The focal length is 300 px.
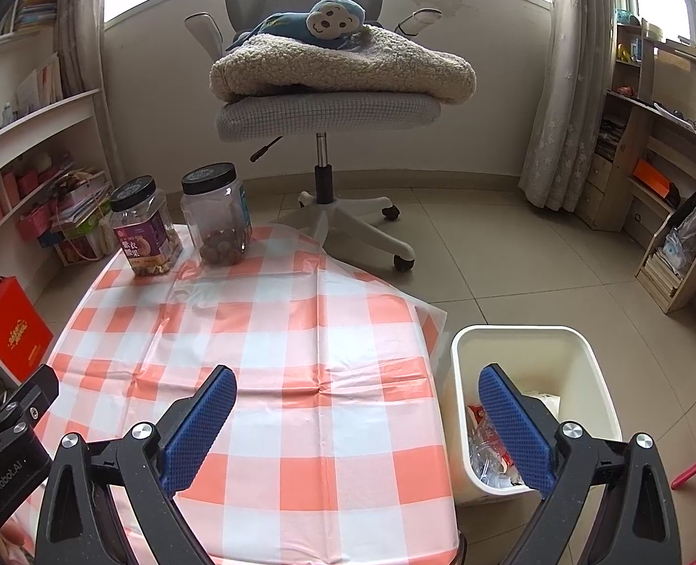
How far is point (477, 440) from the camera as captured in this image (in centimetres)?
41.5

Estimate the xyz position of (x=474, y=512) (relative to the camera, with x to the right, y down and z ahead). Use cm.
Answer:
(21.7, 40.5, 37.4)

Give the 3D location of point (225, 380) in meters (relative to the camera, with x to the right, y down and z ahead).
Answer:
(-0.046, 0.036, 0.100)

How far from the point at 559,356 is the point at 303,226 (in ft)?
2.504

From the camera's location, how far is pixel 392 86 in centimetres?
48.8

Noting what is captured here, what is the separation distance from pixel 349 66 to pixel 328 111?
10.0cm

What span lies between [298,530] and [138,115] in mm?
1525

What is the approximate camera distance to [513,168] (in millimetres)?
1299

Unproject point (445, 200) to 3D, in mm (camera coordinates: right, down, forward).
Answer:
(430, -366, 1253)

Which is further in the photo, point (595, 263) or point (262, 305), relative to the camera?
point (595, 263)

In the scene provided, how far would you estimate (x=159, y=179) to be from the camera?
117.3 centimetres

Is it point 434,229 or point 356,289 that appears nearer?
point 356,289

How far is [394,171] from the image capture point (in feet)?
4.314

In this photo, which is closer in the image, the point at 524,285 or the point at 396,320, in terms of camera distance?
the point at 396,320

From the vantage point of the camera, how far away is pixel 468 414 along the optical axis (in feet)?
1.531

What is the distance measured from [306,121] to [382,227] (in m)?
0.645

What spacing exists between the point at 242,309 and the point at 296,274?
0.102 metres

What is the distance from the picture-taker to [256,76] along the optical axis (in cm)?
43.4

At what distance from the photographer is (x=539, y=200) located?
3.745 ft

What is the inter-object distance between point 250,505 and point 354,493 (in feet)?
0.334

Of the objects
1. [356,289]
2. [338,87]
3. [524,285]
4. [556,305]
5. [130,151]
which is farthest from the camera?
[130,151]

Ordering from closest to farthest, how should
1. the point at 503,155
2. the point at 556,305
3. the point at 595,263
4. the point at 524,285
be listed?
1. the point at 556,305
2. the point at 524,285
3. the point at 595,263
4. the point at 503,155

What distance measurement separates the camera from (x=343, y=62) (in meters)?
0.435
